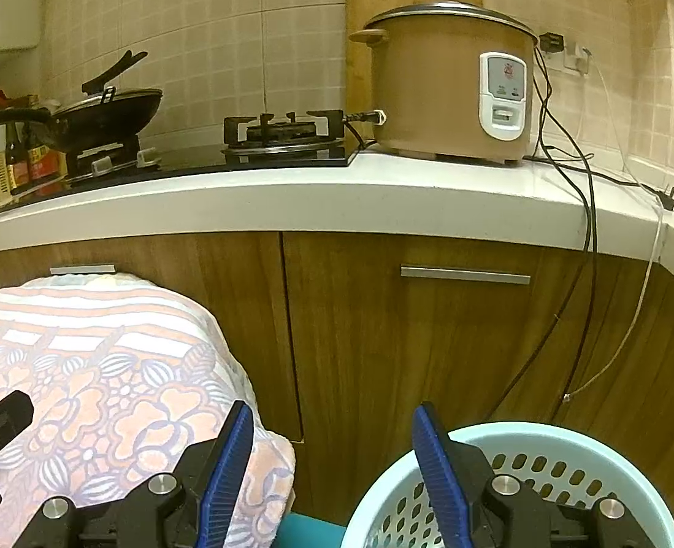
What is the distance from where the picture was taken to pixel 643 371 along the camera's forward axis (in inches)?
13.98

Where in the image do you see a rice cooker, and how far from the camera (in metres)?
(453, 88), 0.448 metres

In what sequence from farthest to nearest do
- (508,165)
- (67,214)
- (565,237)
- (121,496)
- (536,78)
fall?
1. (536,78)
2. (508,165)
3. (67,214)
4. (565,237)
5. (121,496)

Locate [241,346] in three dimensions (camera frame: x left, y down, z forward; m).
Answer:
(0.125, 0.093, 0.477)

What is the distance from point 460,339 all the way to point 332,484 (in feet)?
1.193

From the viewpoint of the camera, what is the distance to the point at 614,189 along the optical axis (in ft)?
1.423

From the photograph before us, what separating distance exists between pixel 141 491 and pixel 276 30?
994mm

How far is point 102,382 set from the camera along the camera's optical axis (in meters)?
0.253

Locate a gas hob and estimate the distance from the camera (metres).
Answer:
[284,134], 0.615 metres

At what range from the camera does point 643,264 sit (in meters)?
0.335

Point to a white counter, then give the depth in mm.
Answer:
(337, 199), 363 mm

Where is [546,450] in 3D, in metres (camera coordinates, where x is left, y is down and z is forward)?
(-0.186, 0.149, 0.268)

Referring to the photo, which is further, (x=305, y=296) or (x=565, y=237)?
(x=305, y=296)

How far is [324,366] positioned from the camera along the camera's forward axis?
1.553 ft

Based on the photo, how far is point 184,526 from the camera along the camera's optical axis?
6.0 centimetres

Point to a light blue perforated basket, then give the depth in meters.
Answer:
(582, 469), 0.249 meters

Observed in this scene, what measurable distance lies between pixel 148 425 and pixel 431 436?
213 mm

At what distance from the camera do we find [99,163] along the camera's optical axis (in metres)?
0.515

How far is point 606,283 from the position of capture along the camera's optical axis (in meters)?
0.359

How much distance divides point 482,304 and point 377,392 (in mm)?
182

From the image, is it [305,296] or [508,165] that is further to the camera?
[508,165]
